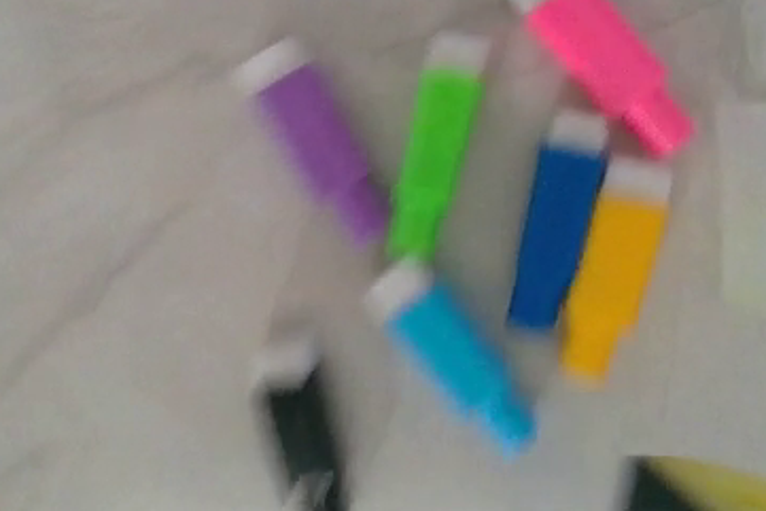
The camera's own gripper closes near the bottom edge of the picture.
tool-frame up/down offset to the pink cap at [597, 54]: up by 1.1 in
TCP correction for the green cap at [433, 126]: right by 1.0 in; up by 0.6 in
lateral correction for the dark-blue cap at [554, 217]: right by 1.8 in
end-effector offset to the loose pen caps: right by 1.0 in; up by 0.2 in; forward by 2.8 in
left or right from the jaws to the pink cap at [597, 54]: right
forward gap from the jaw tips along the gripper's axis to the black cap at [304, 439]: 2.4 in
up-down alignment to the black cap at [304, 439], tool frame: down by 1.9 in
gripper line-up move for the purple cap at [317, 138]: right by 0.1 in; up by 0.3 in
